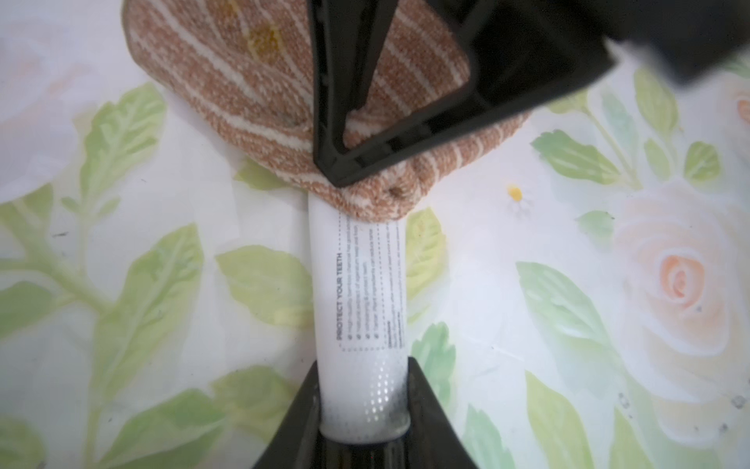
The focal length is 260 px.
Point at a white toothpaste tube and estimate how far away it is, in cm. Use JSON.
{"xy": [358, 249], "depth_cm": 9.6}
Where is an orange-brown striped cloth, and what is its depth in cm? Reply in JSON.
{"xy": [227, 52], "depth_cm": 9.9}
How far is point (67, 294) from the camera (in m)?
0.092
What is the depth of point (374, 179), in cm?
9.3
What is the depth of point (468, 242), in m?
0.121
